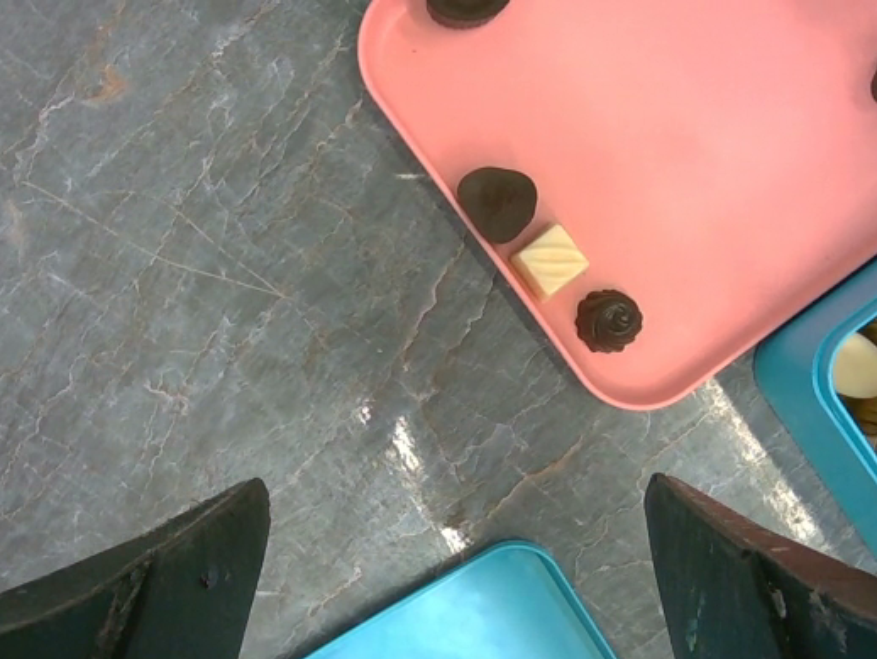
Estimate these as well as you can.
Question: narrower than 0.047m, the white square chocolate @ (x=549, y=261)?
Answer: Yes

